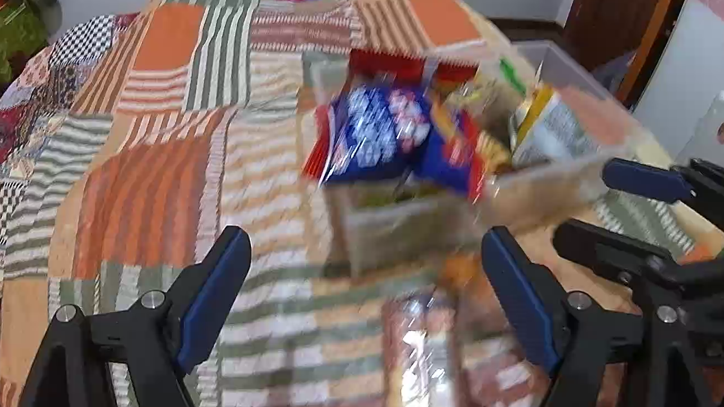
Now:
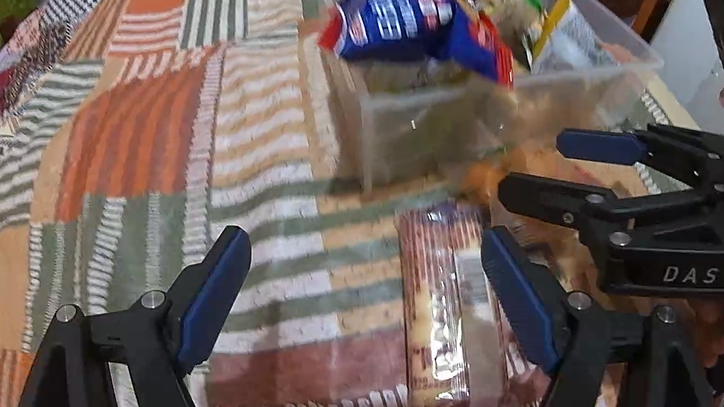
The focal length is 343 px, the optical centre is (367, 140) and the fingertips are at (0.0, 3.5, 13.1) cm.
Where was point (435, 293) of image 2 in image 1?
[407, 372]
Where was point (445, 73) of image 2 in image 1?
[421, 186]
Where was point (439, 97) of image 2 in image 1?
[414, 210]
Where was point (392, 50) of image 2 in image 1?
[371, 173]
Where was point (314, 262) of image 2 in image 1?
[308, 338]
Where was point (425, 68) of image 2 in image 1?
[403, 181]
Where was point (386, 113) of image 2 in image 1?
[367, 225]
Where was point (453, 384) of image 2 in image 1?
out of view
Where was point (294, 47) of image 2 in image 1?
[292, 125]
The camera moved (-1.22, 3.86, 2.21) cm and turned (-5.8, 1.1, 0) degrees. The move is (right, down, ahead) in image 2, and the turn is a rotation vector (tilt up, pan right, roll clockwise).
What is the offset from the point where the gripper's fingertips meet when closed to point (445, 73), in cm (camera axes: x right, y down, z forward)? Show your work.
Match in image 1: (421, 186)
Lens distortion: small
With the camera's turn undone = (421, 186) rotated by (5.8, -1.1, 0) degrees = (414, 151)
Shift in y = 151 − 73 = 78 px
Pixels from centre = 151 − 140 = 11 px
Depth = (focal length × move down − pixels from centre × move ahead) ÷ shift = (343 × 3.86 − 11 × 2.21) ÷ 78 = (1323.98 − 24.31) ÷ 78 = 1299.67 ÷ 78 = 16.7 cm
Right of the camera ≈ 3.9 cm
Down from the camera ≈ -3.4 cm
Offset = (right, down, depth) − fingertips = (3.9, -3.4, 16.7) − (0.0, 3.5, 13.1) = (3.9, -6.9, 3.6) cm
Would the fingertips close on that exact spot? no
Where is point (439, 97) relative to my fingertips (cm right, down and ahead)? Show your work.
Match in image 1: (414, 210)
Lens distortion: small
With the camera's turn undone = (414, 210) rotated by (5.8, -1.1, 0) degrees = (407, 174)
Shift in y = 174 − 97 = 77 px
Pixels from centre = 174 − 140 = 34 px
Depth = (focal length × move down − pixels from centre × move ahead) ÷ shift = (343 × 3.86 − 34 × 2.21) ÷ 77 = (1323.98 − 75.14) ÷ 77 = 1248.84 ÷ 77 = 16.2 cm
Right of the camera = (x − centre x) × depth ÷ focal length = (439 − 367) × 16.2 ÷ 343 = 3.4 cm
Down from the camera = (y − centre y) × depth ÷ focal length = (97 − 140) × 16.2 ÷ 343 = -2.0 cm
Offset = (right, down, depth) − fingertips = (3.4, -2.0, 16.2) − (0.0, 3.5, 13.1) = (3.4, -5.5, 3.1) cm
Would the fingertips close on that exact spot? no
